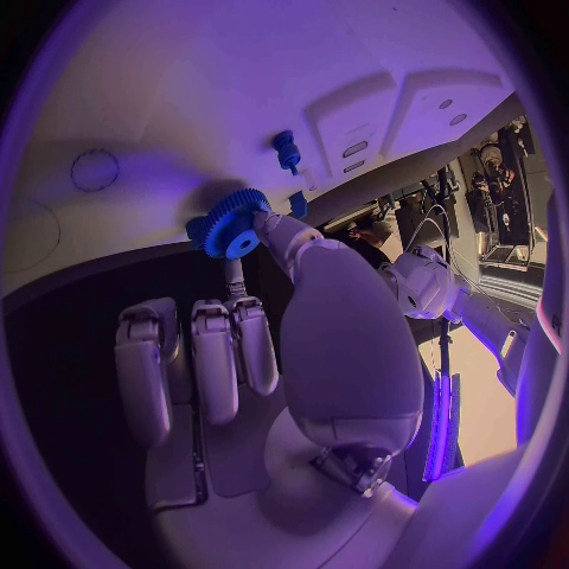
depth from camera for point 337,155 11.5 centimeters
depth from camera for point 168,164 6.4 centimeters
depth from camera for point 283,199 19.5 centimeters
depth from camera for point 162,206 9.2 centimeters
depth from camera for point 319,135 8.5 centimeters
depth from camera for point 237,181 11.5 centimeters
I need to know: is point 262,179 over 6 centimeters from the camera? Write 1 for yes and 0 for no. 1
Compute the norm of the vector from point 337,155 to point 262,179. 6.7 centimeters
